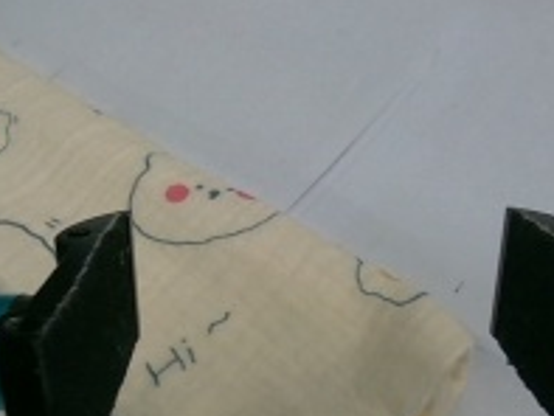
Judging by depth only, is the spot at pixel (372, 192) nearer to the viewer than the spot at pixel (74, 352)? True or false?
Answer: False
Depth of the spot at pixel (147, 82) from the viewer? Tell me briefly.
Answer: About 26.0 centimeters.
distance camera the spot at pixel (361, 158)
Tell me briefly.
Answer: About 21.0 centimeters.
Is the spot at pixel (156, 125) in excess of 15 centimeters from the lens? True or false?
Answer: True
